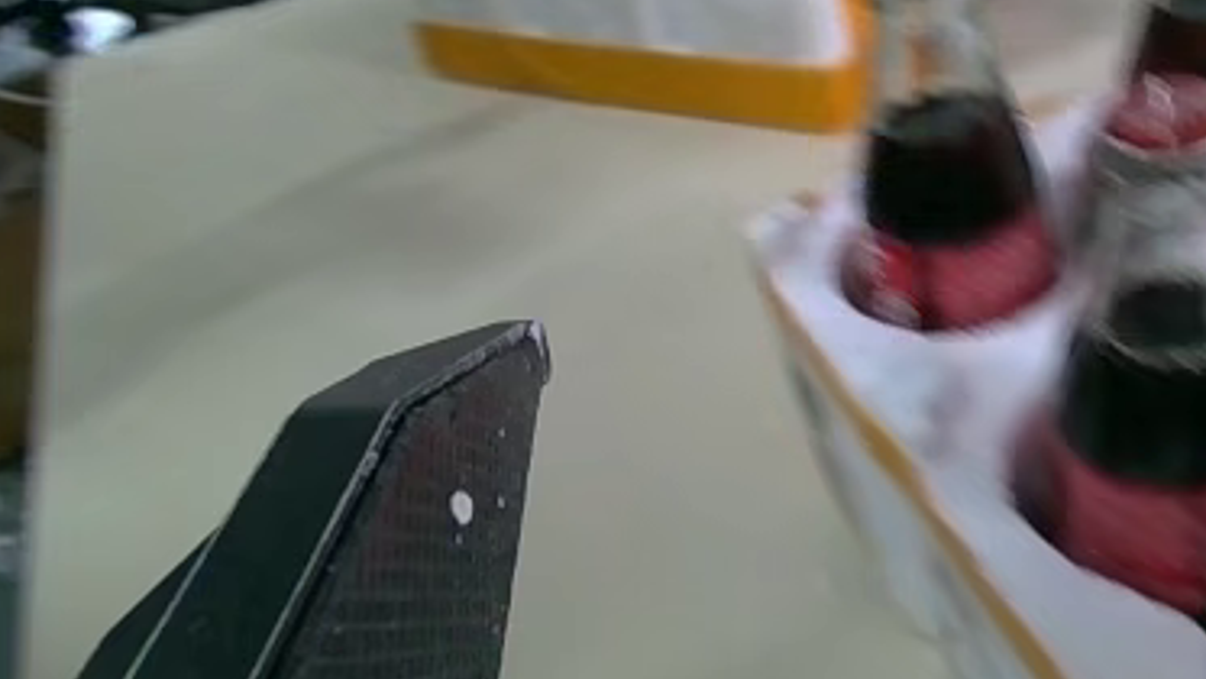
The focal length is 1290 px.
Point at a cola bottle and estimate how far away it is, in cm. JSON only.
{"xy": [955, 250], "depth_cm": 30.6}
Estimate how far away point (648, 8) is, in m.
0.559
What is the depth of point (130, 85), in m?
0.721
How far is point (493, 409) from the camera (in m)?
0.090
